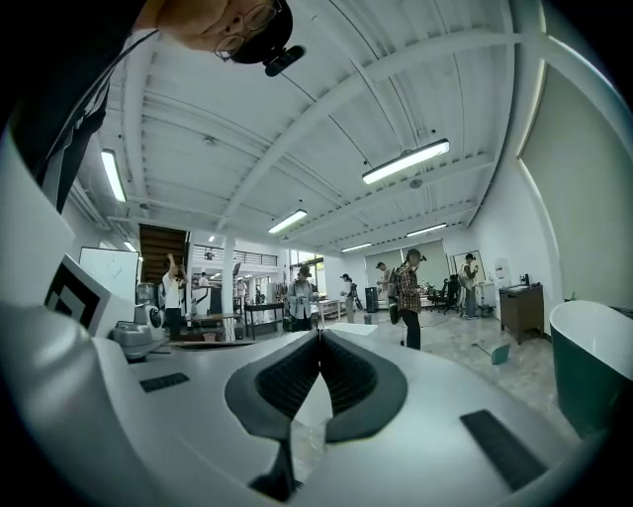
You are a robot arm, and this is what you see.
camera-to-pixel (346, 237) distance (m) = 5.15
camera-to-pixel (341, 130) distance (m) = 1.46
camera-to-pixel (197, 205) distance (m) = 2.55
